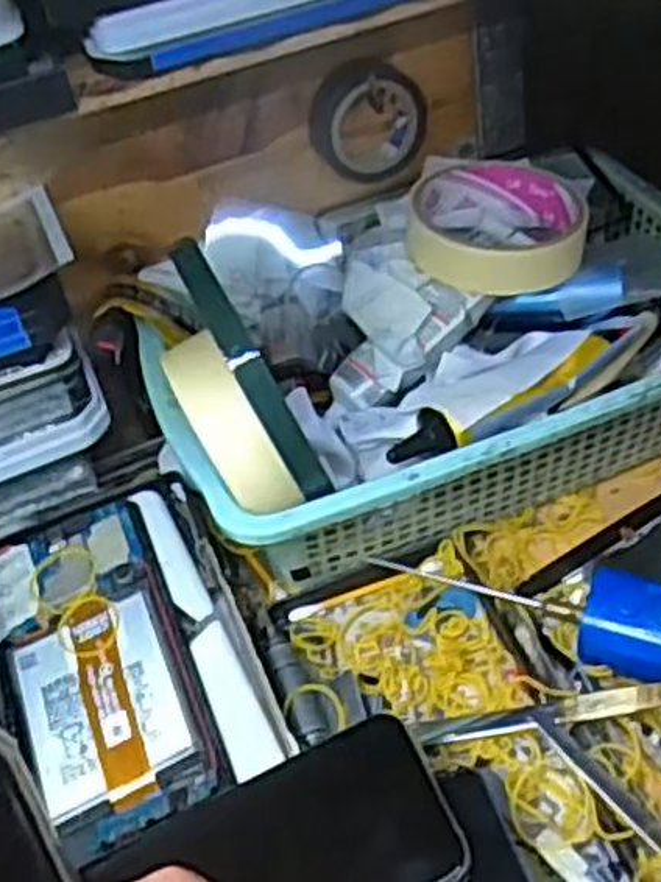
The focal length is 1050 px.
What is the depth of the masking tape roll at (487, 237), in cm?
52.1
